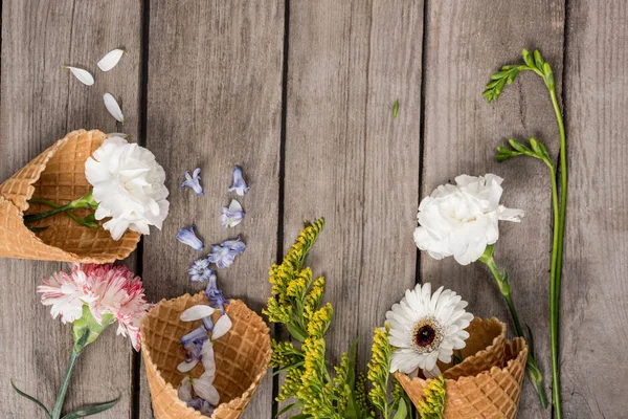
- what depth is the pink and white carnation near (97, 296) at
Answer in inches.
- around 31.6in
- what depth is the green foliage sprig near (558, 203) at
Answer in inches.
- around 33.4in
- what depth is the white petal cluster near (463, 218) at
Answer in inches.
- around 30.7in
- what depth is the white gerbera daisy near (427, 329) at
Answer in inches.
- around 31.5in
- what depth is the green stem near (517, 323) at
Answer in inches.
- around 32.5in
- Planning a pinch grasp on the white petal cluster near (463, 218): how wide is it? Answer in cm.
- around 7.4cm
